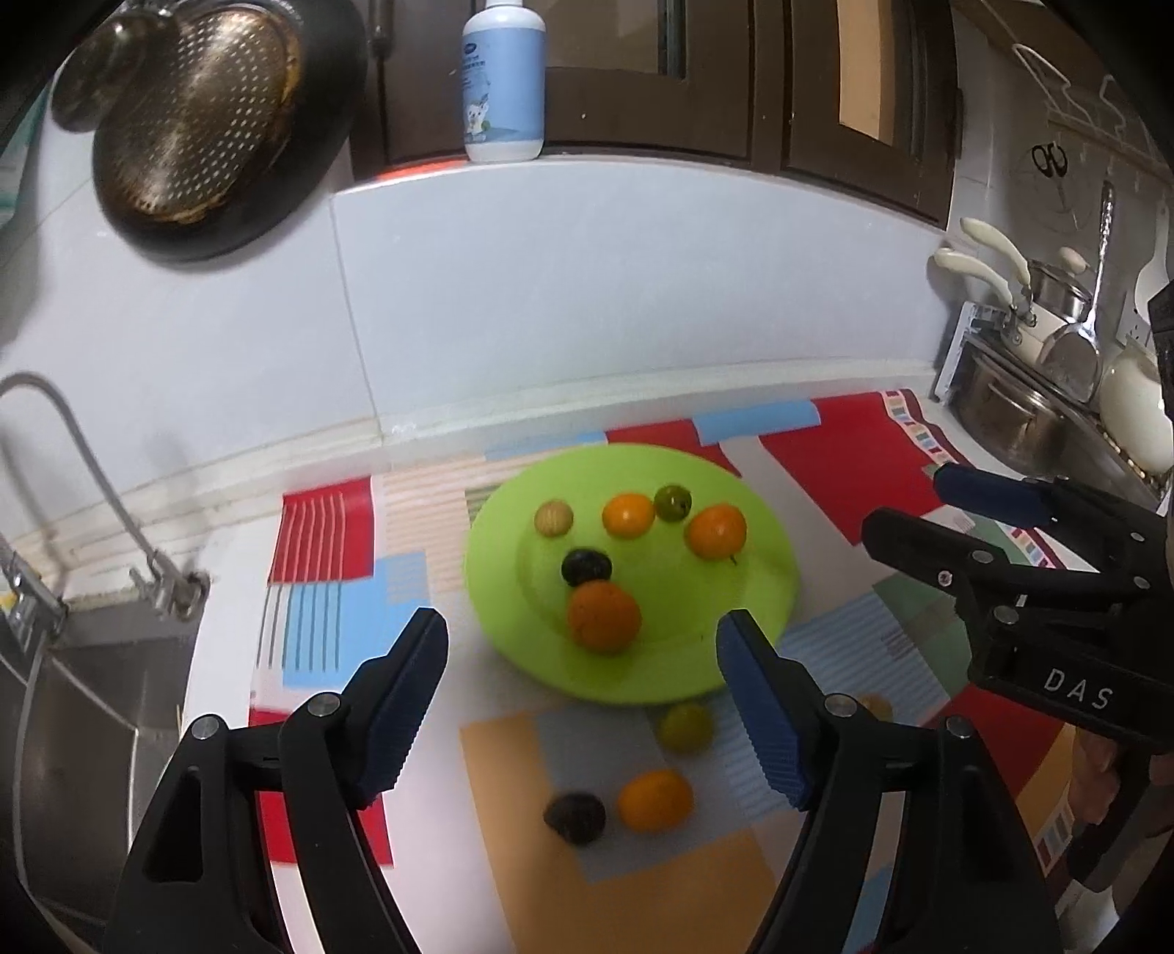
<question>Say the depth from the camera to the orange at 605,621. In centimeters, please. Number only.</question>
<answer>22.8</answer>
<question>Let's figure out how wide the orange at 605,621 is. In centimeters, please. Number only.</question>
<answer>4.0</answer>
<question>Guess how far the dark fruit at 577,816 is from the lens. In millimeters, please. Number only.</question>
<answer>162</answer>
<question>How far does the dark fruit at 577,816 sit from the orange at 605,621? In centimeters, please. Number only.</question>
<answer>10.1</answer>
